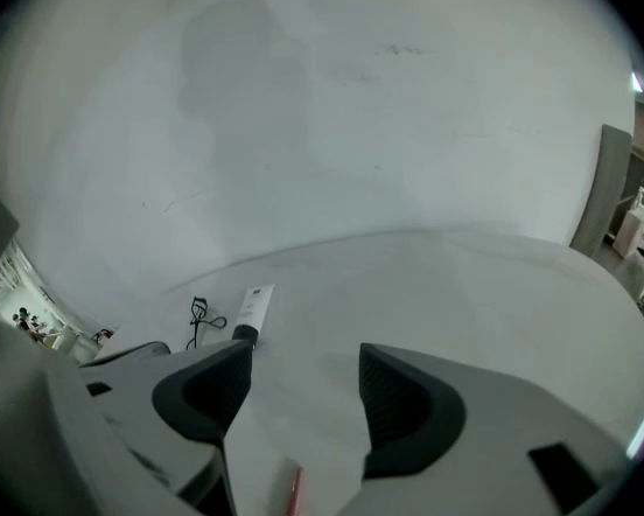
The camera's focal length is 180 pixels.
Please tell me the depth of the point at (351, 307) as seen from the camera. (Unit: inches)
9.2 inches

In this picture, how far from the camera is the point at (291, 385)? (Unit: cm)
16.8 centimetres

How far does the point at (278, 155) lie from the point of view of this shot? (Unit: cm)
26.0 centimetres

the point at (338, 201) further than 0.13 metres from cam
yep

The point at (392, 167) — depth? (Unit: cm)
27.5 centimetres

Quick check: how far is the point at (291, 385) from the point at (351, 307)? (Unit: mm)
123 millimetres

